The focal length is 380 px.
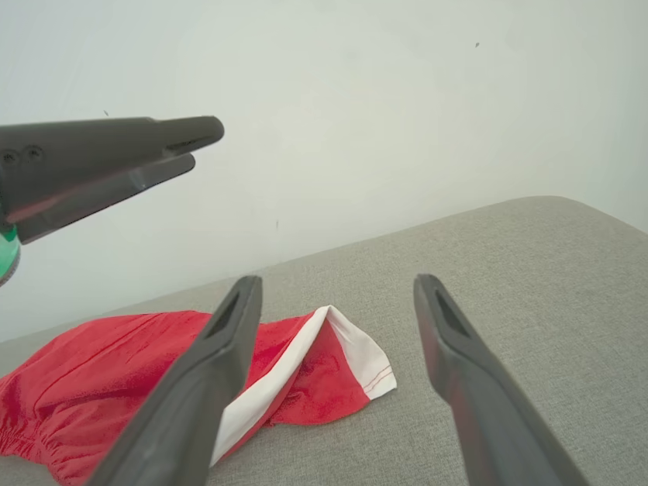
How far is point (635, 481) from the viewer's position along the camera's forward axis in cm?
19.6

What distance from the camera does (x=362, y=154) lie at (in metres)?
0.609

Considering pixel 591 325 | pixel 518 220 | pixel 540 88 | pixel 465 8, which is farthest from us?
pixel 540 88

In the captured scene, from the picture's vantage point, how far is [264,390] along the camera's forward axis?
25.8cm

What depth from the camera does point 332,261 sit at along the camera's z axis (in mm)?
480

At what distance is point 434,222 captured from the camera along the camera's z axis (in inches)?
20.54

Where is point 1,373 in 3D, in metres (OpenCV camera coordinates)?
(-0.374, 0.151, 0.449)

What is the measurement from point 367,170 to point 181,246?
338 mm

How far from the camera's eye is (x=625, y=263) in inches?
13.65

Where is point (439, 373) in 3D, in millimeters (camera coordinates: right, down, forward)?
(26, 30, 85)

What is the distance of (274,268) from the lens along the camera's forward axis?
51.7 centimetres

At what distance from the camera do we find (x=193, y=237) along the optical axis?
653 millimetres

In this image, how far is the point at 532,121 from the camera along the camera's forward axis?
0.600 metres

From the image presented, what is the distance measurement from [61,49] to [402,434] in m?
0.635

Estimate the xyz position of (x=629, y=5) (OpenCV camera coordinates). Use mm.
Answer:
(465, -364, 532)

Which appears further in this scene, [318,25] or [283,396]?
[318,25]

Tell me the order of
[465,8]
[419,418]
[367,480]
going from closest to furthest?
[367,480] < [419,418] < [465,8]

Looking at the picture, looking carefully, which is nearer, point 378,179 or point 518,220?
point 518,220

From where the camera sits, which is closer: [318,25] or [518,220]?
[518,220]

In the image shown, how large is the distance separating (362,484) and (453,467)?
5.8cm

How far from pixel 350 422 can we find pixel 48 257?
24.59 inches

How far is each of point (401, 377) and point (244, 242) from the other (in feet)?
1.425

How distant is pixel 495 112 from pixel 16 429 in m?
0.688
